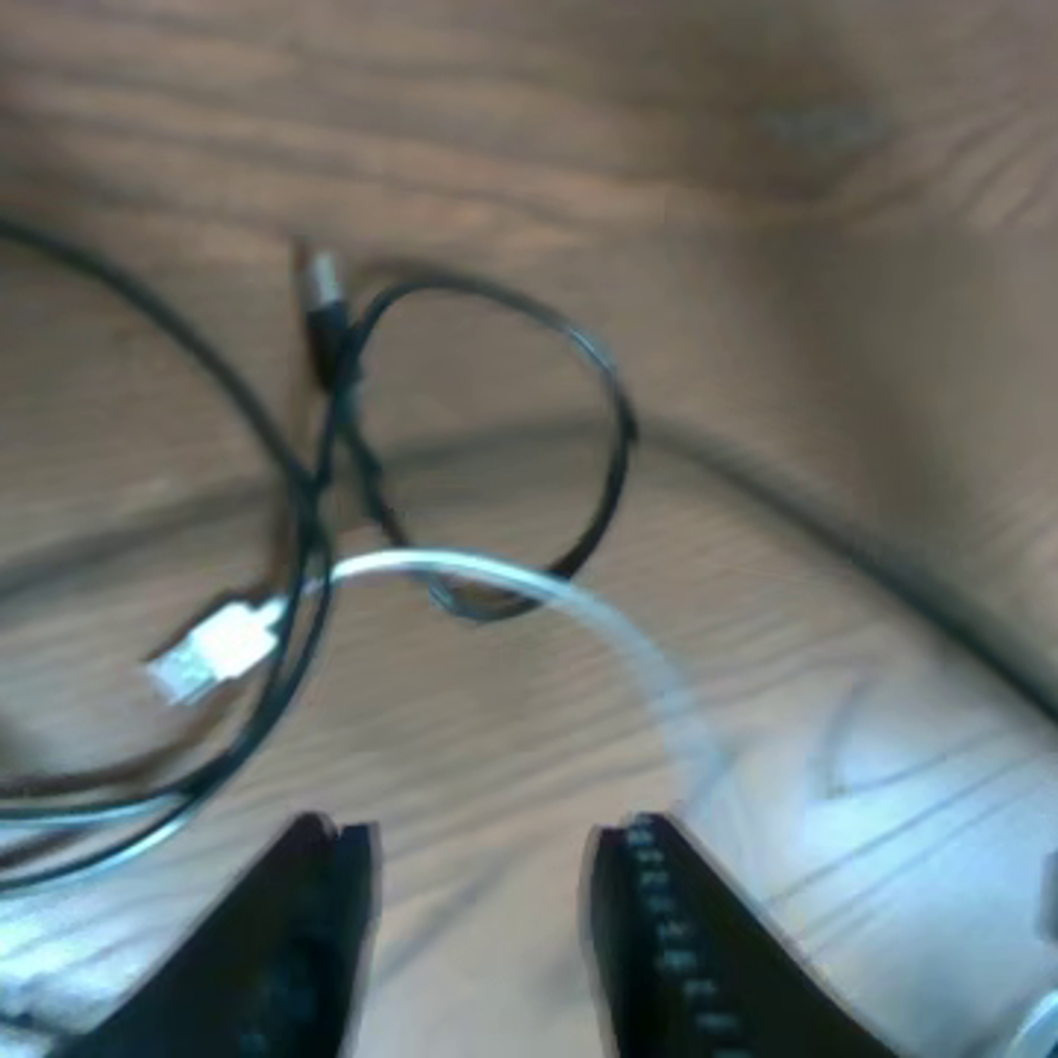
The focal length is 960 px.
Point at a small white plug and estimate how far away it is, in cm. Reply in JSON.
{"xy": [230, 642], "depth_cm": 23.6}
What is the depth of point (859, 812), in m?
0.387
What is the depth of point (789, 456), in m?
0.369
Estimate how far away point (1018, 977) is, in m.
0.457
